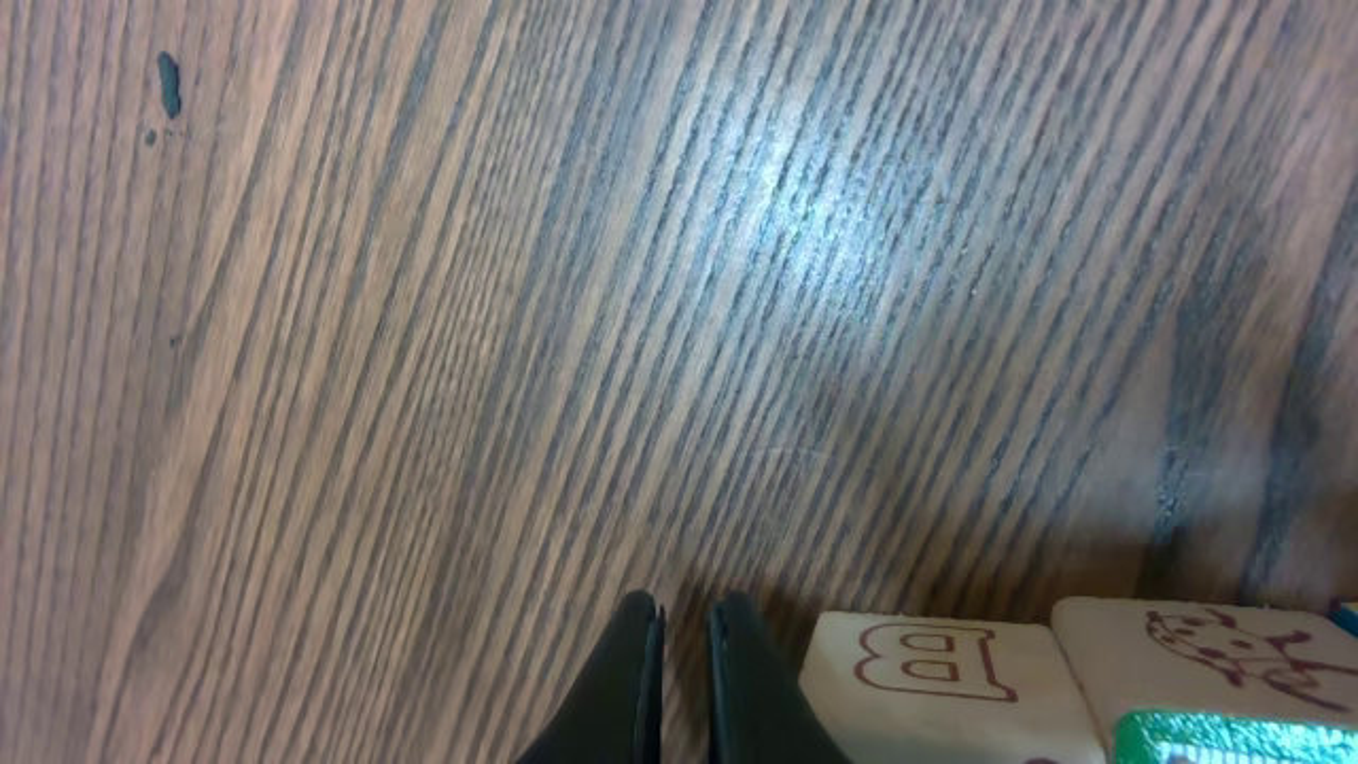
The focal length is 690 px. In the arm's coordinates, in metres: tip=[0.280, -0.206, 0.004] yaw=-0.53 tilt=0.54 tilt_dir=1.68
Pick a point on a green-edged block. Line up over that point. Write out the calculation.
Green-edged block: at (1157, 735)
Spot straight below the gripper: (702, 598)
Offset right in the picture ≈ 0.053 m
Offset up in the picture ≈ 0.003 m
Picture right, in the arm's axes = (cos(yaw), sin(yaw)) = (cos(-0.53), sin(-0.53)) = (0.863, -0.506)
Picture up, in the arm's axes = (-sin(yaw), cos(yaw)) = (0.506, 0.863)
Move = offset right · picture right + offset up · picture up = 0.053 · (0.863, -0.506) + 0.003 · (0.506, 0.863) = (0.047, -0.024) m
Goal = tip + move = (0.280, -0.206) + (0.047, -0.024) = (0.327, -0.230) m
Length of the move = √(0.047² + (-0.024)²) = 0.053 m
Lined up to begin with (within 0.02 m)? 0.053 ≥ 0.02, so no
